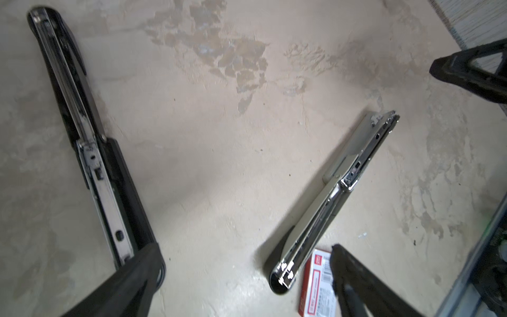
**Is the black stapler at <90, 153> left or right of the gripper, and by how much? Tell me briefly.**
Best guess: 13.7 centimeters left.

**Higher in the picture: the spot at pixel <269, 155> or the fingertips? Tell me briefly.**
In the picture, the spot at pixel <269, 155> appears higher than the fingertips.

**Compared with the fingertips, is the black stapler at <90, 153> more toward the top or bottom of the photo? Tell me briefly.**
The black stapler at <90, 153> is closer to the top edge than the fingertips.

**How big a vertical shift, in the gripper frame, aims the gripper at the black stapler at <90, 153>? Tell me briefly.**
I'd say 1.4 centimeters up.

